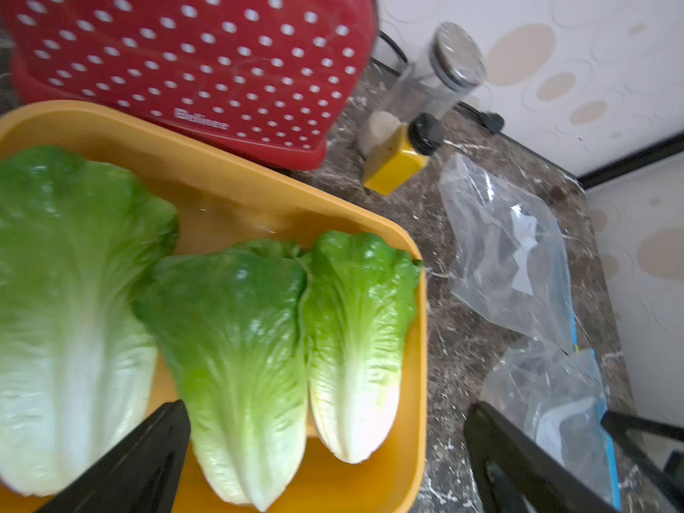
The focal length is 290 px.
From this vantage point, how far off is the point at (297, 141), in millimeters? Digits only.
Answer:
297
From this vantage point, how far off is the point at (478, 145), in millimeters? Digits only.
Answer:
567
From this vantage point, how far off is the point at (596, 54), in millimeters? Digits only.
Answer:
512
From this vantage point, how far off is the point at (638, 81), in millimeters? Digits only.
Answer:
551
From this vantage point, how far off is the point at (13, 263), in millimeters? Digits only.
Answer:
127
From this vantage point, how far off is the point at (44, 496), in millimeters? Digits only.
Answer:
152
